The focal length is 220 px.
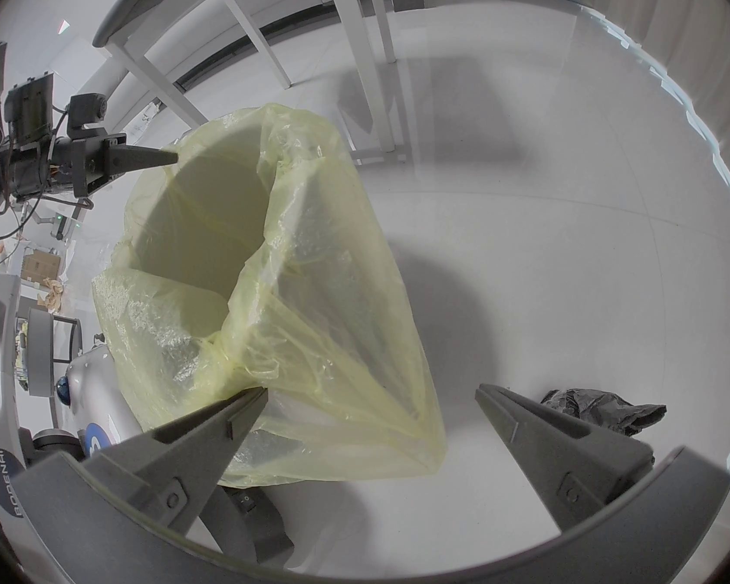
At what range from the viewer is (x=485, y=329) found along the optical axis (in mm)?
285

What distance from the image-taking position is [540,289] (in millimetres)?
270

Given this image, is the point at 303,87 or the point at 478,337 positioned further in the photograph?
the point at 303,87

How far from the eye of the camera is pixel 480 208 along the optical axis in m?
0.313

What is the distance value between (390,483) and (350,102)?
0.761 metres

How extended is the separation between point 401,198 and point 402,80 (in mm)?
369

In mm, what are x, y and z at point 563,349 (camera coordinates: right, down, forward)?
(278, 86, 247)

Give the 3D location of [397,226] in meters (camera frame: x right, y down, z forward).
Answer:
(0.051, -0.103, 0.344)

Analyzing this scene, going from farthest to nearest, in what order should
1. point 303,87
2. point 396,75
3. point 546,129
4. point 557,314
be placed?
point 303,87 → point 396,75 → point 546,129 → point 557,314

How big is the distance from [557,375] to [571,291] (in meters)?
0.123

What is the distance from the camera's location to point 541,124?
302 mm

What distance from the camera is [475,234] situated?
1.014 ft

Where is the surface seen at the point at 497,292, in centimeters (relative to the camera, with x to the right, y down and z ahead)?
(18.5, 0.3, 28.8)

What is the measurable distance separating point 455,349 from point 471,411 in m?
0.091

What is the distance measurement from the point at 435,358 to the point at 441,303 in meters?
0.078

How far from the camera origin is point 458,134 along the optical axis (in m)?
0.345

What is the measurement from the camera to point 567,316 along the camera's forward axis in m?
0.252

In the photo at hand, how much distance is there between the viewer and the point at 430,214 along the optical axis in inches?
13.11

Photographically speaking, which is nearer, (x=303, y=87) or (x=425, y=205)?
(x=425, y=205)

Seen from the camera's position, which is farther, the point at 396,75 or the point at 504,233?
the point at 396,75

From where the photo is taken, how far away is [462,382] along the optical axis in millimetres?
282

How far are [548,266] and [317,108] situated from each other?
612 mm

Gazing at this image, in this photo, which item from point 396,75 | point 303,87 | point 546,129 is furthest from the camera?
point 303,87
